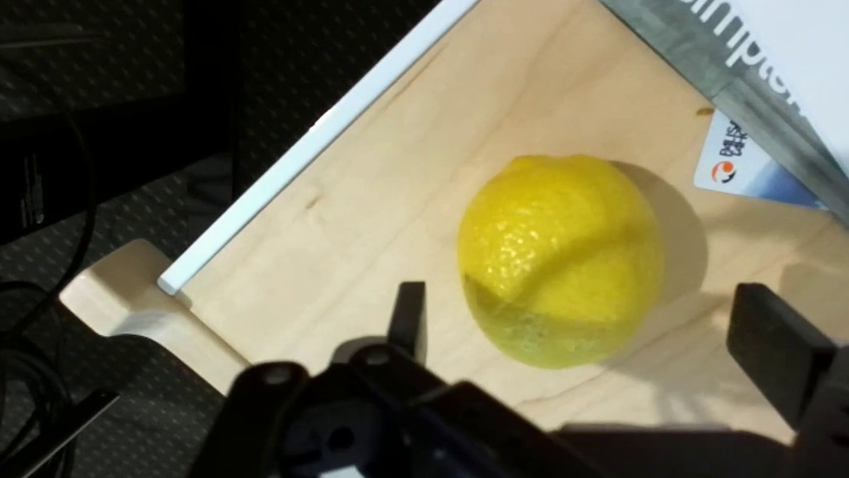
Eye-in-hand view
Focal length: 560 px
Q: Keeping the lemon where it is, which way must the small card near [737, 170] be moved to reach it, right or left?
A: left
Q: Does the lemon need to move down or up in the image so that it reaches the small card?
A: up
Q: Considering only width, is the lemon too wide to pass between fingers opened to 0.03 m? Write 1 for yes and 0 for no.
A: 1
